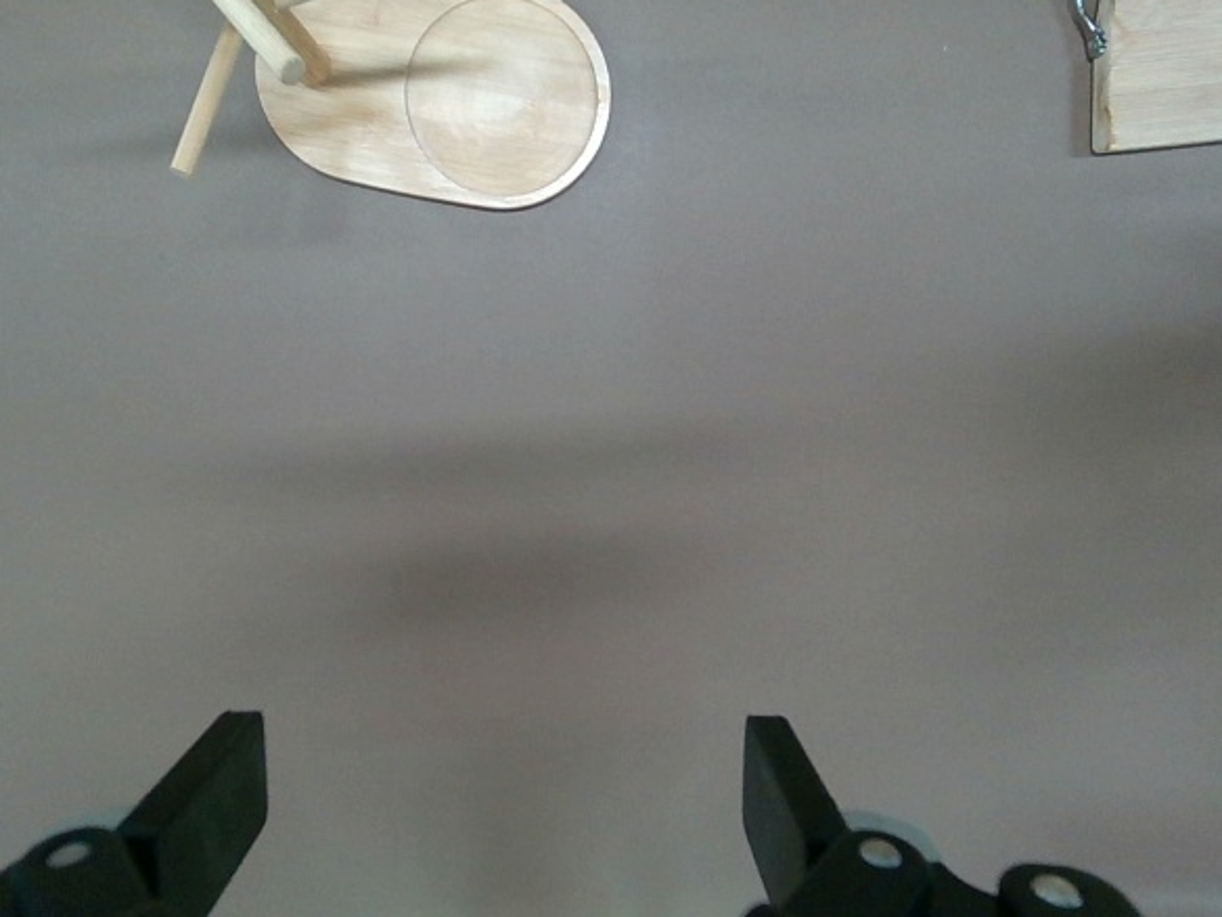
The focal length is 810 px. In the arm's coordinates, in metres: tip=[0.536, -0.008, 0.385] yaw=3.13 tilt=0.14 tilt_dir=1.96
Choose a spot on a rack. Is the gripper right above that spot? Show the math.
Rack: at (459, 88)
Where the gripper would land: (512, 392)
Gap right in the image ≈ -0.027 m
Gap up in the image ≈ 0.194 m
Image right, in the arm's axes = (cos(yaw), sin(yaw)) = (cos(3.13), sin(3.13)) = (-1.000, 0.012)
Image up, in the arm's axes = (-sin(yaw), cos(yaw)) = (-0.012, -1.000)
Move = gap right × image right + gap up × image up = -0.027 × (-1.000, 0.012) + 0.194 × (-0.012, -1.000) = (0.025, -0.194) m
Target = tip + move = (0.536, -0.008) + (0.025, -0.194) = (0.561, -0.202) m
Distance to move = √(0.025² + (-0.194)²) = 0.196 m
Lined up (within 0.02 m)? 0.196 ≥ 0.02, so no
